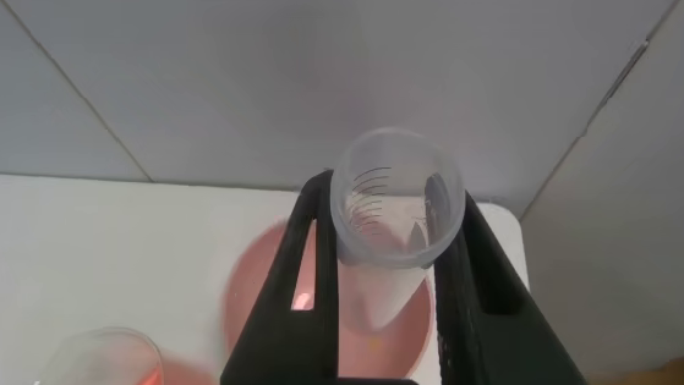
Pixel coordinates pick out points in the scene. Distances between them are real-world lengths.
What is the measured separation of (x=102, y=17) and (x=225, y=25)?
0.264ft

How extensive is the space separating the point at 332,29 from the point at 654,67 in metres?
0.202

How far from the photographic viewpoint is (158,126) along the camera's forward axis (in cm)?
34.9

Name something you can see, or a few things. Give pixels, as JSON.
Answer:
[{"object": "tube", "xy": [395, 213]}]

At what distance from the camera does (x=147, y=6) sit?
0.815ft

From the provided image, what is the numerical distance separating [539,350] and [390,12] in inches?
8.41

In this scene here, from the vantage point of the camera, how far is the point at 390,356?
30.4 centimetres

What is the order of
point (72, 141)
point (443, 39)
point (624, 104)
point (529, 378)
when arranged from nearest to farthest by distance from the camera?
point (529, 378) < point (443, 39) < point (624, 104) < point (72, 141)

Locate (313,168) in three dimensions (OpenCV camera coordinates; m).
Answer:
(-0.027, -0.023, 0.381)

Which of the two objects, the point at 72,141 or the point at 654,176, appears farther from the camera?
the point at 72,141

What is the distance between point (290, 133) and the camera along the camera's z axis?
34.1cm

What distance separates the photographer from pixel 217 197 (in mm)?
417

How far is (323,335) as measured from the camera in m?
0.075

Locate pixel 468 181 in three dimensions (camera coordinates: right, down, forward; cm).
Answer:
(11.9, -1.0, 37.3)

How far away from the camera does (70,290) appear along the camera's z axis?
0.368 meters

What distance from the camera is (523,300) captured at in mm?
79

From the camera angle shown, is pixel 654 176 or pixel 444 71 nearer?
pixel 444 71

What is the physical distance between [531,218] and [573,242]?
0.070 m
